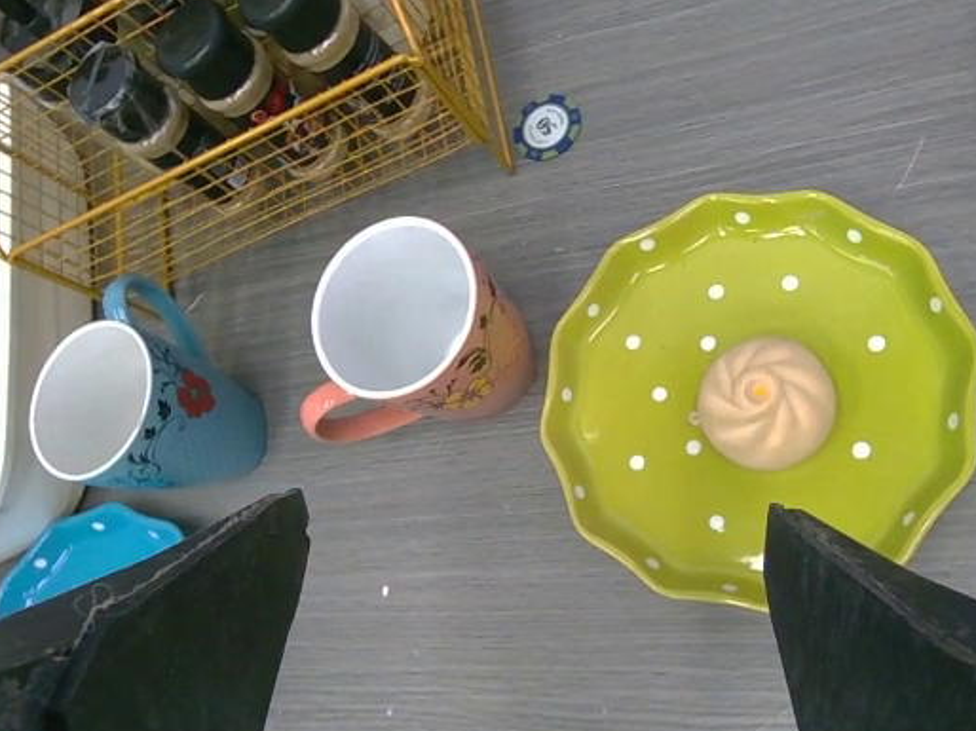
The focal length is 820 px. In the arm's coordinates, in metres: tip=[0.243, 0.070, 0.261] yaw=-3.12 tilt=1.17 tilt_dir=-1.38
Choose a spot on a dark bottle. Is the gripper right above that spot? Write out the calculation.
Dark bottle: at (209, 56)
Where the gripper would land: (739, 589)
Gap right in the picture ≈ -0.207 m
Gap up in the picture ≈ 0.239 m
Picture right, in the arm's axes = (cos(yaw), sin(yaw)) = (cos(-3.12), sin(-3.12)) = (-1.000, -0.022)
Picture up, in the arm's axes = (-sin(yaw), cos(yaw)) = (0.022, -1.000)
Move = gap right · picture right + gap up · picture up = -0.207 · (-1.000, -0.022) + 0.239 · (0.022, -1.000) = (0.212, -0.234) m
Target = tip + move = (0.243, 0.070) + (0.212, -0.234) = (0.455, -0.164) m
Distance to move = √(0.212² + (-0.234)²) = 0.316 m
Lined up (within 0.02 m)? 0.316 ≥ 0.02, so no
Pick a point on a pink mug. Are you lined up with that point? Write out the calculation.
Pink mug: at (422, 344)
Where the gripper would land: (739, 589)
Gap right in the picture ≈ -0.145 m
Gap up in the picture ≈ 0.122 m
Picture right, in the arm's axes = (cos(yaw), sin(yaw)) = (cos(-3.12), sin(-3.12)) = (-1.000, -0.022)
Picture up, in the arm's axes = (-sin(yaw), cos(yaw)) = (0.022, -1.000)
Move = gap right · picture right + gap up · picture up = -0.145 · (-1.000, -0.022) + 0.122 · (0.022, -1.000) = (0.148, -0.119) m
Target = tip + move = (0.243, 0.070) + (0.148, -0.119) = (0.391, -0.049) m
Distance to move = √(0.148² + (-0.119)²) = 0.190 m
Lined up (within 0.02 m)? 0.190 ≥ 0.02, so no
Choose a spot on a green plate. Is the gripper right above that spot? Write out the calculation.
Green plate: at (764, 264)
Where the gripper would land: (739, 589)
Gap right in the picture ≈ 0.018 m
Gap up in the picture ≈ 0.154 m
Picture right, in the arm's axes = (cos(yaw), sin(yaw)) = (cos(-3.12), sin(-3.12)) = (-1.000, -0.022)
Picture up, in the arm's axes = (-sin(yaw), cos(yaw)) = (0.022, -1.000)
Move = gap right · picture right + gap up · picture up = 0.018 · (-1.000, -0.022) + 0.154 · (0.022, -1.000) = (-0.015, -0.154) m
Target = tip + move = (0.243, 0.070) + (-0.015, -0.154) = (0.228, -0.084) m
Distance to move = √((-0.015)² + (-0.154)²) = 0.155 m
Lined up (within 0.02 m)? 0.155 ≥ 0.02, so no
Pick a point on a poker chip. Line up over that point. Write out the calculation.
Poker chip: at (545, 135)
Where the gripper would land: (739, 589)
Gap right in the picture ≈ -0.095 m
Gap up in the picture ≈ 0.253 m
Picture right, in the arm's axes = (cos(yaw), sin(yaw)) = (cos(-3.12), sin(-3.12)) = (-1.000, -0.022)
Picture up, in the arm's axes = (-sin(yaw), cos(yaw)) = (0.022, -1.000)
Move = gap right · picture right + gap up · picture up = -0.095 · (-1.000, -0.022) + 0.253 · (0.022, -1.000) = (0.101, -0.251) m
Target = tip + move = (0.243, 0.070) + (0.101, -0.251) = (0.344, -0.181) m
Distance to move = √(0.101² + (-0.251)²) = 0.271 m
Lined up before moving (within 0.02 m)? 0.271 ≥ 0.02, so no
